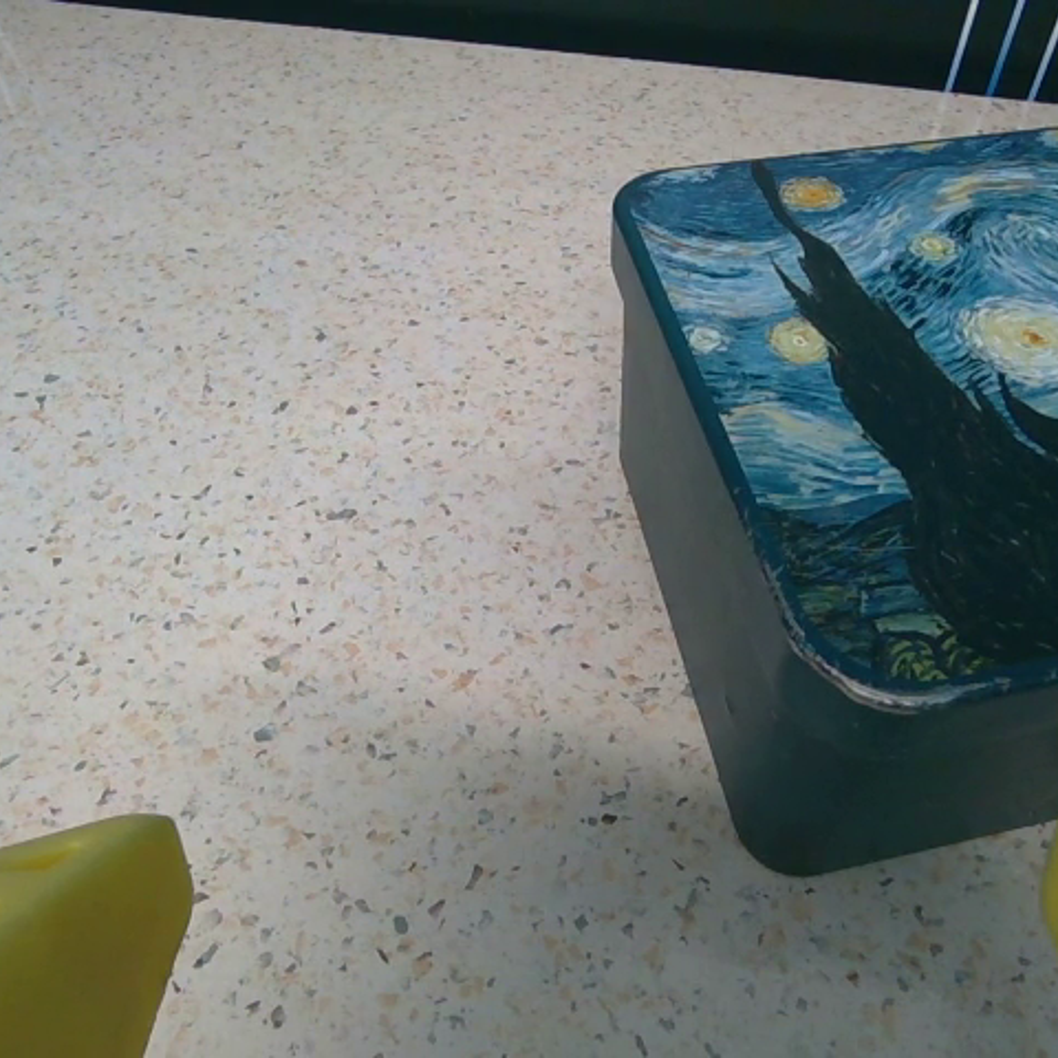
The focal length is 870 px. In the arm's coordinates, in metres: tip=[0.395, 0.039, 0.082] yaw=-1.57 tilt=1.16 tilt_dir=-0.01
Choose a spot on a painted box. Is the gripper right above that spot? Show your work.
Painted box: at (948, 441)
Where the gripper would land: (601, 1012)
Offset right in the image: about 0.053 m
Offset up in the image: about 0.064 m
Image right, in the arm's axes = (cos(yaw), sin(yaw)) = (cos(-1.57), sin(-1.57)) = (0.001, -1.000)
Image up, in the arm's axes = (-sin(yaw), cos(yaw)) = (1.000, 0.001)
Move = offset right * image right + offset up * image up = 0.053 * (0.001, -1.000) + 0.064 * (1.000, 0.001) = (0.064, -0.053) m
Goal = tip + move = (0.395, 0.039) + (0.064, -0.053) = (0.459, -0.014) m
Length of the move = sqrt(0.064^2 + (-0.053)^2) = 0.083 m
Lined up (within 0.02 m)? 0.083 >= 0.02, so no
